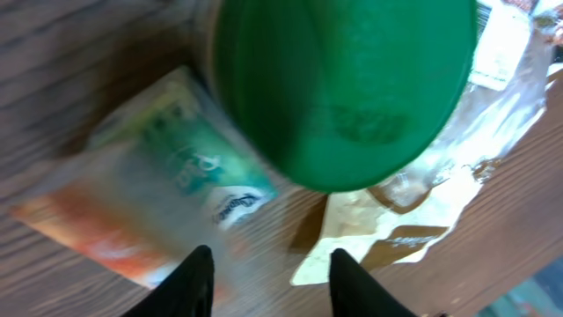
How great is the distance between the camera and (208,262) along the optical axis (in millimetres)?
85

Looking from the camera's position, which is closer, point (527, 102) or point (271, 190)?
point (271, 190)

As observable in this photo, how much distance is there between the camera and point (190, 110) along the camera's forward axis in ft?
0.375

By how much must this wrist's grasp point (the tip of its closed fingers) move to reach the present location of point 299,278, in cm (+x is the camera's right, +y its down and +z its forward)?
(1.4, 4.5, 9.2)

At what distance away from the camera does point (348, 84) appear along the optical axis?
0.067 meters

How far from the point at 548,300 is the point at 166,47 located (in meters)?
1.039

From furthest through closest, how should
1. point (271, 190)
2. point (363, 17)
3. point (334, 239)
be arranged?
point (334, 239)
point (271, 190)
point (363, 17)

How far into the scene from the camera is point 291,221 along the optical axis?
0.627ft

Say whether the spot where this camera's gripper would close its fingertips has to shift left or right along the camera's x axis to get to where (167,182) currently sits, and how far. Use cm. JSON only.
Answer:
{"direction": "left", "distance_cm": 4.7}

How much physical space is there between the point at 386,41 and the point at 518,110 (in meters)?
0.178

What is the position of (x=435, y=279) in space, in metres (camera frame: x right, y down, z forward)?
(0.166, 0.130, 0.300)

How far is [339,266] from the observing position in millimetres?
81

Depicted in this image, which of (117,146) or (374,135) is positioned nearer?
(374,135)

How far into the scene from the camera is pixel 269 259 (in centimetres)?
19.9

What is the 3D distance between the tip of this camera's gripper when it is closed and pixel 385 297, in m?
0.040

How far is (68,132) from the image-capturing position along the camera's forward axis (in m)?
0.122

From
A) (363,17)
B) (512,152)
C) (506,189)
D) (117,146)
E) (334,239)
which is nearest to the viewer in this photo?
(363,17)

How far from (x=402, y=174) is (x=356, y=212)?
40 millimetres

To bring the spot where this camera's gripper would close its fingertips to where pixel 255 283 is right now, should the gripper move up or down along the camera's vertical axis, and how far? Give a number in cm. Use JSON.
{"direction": "down", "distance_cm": 5.6}

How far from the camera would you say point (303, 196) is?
186 millimetres

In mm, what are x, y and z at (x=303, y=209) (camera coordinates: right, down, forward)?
(16, 34, 190)

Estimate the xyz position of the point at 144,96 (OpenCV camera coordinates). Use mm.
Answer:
(-55, -25, 117)

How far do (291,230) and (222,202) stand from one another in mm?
76

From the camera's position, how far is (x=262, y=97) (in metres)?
0.064

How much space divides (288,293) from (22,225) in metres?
0.172

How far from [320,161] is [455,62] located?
0.145 ft

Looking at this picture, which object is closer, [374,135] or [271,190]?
[374,135]
